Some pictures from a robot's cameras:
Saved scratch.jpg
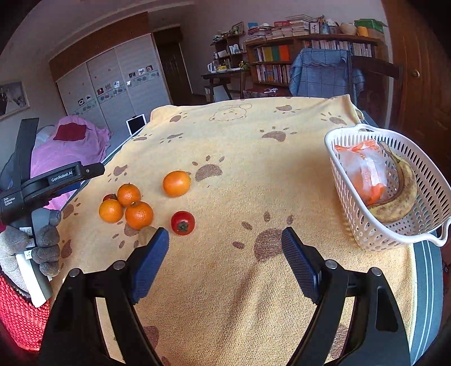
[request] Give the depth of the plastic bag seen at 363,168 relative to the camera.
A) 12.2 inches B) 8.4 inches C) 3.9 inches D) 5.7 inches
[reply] D) 5.7 inches
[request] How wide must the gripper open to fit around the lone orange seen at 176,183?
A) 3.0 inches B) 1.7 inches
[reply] B) 1.7 inches
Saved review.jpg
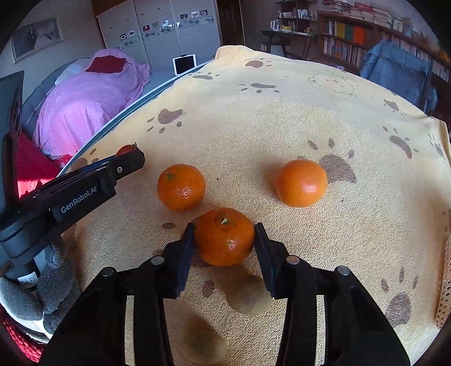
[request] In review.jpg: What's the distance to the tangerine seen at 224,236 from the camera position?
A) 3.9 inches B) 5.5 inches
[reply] A) 3.9 inches
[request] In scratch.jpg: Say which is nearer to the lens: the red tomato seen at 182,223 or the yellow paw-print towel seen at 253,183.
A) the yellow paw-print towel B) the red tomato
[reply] B) the red tomato
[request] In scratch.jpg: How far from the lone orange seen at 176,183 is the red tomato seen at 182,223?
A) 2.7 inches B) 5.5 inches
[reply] A) 2.7 inches
